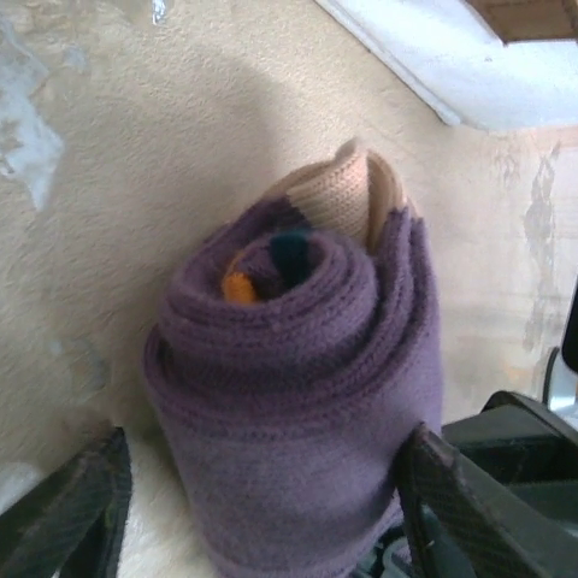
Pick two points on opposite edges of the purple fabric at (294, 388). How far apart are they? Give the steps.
True size ≈ 5.8 cm
Edge pixels: (148, 388), (441, 388)
Size in pixels = 441 − 148 = 293 px
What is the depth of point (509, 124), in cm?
19.3
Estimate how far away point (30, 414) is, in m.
0.08
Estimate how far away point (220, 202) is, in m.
0.11
